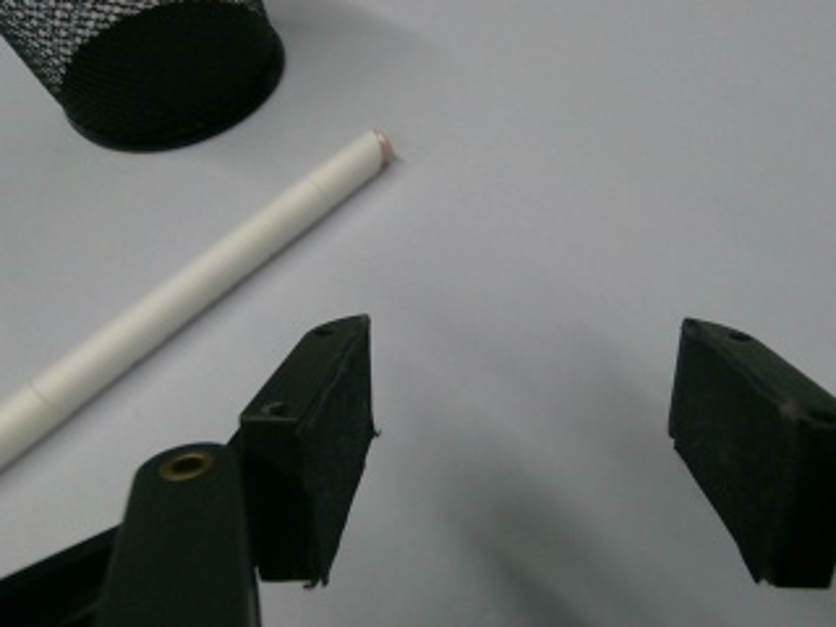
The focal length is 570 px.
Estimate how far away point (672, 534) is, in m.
0.13
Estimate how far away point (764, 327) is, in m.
0.15
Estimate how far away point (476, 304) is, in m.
0.16
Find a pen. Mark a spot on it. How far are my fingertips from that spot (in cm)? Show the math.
Where the fingertips would meet: at (511, 346), depth ≈ 11.2 cm
Pen: at (160, 306), depth ≈ 15.7 cm
Forward = object depth − fingertip depth = 15.7 − 11.2 = 4.5 cm
Right of the fingertips ≈ -9.4 cm
Down from the fingertips ≈ -0.8 cm
Total distance = √(forward² + right² + down²) = √(4.5² + (-9.4)² + (-0.8)²) = 10.5 cm
